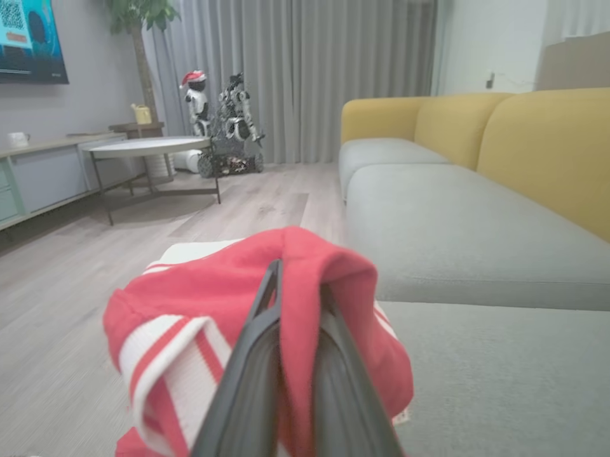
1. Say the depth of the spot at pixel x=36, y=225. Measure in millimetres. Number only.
1962
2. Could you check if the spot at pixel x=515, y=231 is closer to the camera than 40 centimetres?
no
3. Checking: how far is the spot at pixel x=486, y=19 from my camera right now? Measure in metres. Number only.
2.133
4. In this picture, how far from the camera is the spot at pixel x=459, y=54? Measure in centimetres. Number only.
259.0
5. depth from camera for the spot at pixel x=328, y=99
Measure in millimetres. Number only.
3549
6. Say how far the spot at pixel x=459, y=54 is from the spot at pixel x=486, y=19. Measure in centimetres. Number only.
45.9
